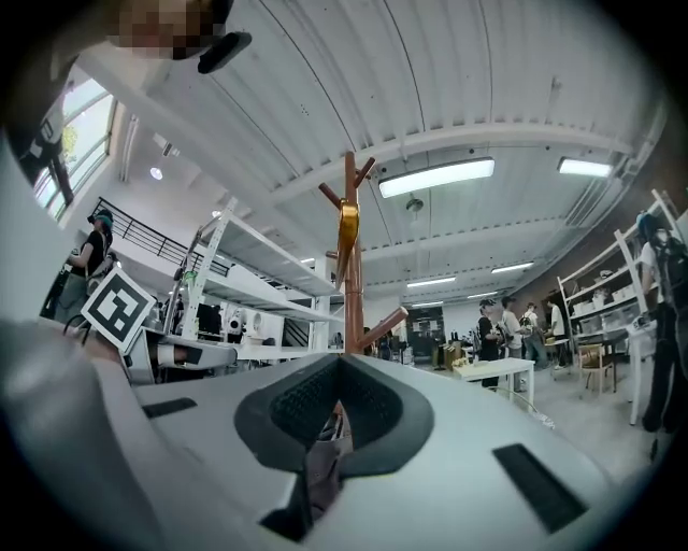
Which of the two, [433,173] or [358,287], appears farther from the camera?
[433,173]

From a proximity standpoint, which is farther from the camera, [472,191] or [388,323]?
[472,191]

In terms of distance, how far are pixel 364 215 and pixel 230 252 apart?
6.409 ft

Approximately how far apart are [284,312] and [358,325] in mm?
1793

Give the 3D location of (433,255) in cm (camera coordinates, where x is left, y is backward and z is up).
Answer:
(-206.6, -344.7, 41.0)

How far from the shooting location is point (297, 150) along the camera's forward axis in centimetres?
153.1

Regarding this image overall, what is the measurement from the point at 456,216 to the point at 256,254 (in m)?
2.982

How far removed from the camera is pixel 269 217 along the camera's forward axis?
228.1cm

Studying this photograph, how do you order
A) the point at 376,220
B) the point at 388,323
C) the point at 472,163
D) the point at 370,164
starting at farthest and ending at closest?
the point at 376,220 > the point at 472,163 > the point at 370,164 > the point at 388,323

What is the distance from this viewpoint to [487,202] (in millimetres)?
1942

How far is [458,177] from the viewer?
1.297m

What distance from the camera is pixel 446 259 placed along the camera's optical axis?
11.741ft

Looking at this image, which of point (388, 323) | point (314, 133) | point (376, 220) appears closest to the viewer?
point (388, 323)

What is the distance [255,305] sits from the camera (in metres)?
1.577

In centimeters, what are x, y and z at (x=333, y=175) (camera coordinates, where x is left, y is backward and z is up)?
(11.0, -162.6, 106.9)

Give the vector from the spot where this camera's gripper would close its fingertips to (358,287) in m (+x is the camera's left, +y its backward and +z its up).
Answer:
(-0.034, -0.191, 0.026)

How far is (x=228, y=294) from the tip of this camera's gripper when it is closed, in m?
1.429

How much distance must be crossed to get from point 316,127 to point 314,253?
2.115 m

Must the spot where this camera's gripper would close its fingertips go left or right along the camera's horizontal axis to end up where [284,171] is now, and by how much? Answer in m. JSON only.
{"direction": "left", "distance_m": 0.743}

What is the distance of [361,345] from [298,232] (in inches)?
104.23

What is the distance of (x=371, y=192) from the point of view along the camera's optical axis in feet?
6.750

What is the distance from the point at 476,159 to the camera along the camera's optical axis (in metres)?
1.107

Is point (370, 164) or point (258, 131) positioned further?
point (258, 131)

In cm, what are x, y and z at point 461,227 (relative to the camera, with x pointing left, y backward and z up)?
(-217.5, -256.1, 84.6)

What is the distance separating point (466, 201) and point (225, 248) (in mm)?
3191

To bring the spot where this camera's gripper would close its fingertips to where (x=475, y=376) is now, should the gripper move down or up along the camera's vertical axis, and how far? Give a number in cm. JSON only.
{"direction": "down", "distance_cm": 93.1}

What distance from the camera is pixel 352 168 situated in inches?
17.84
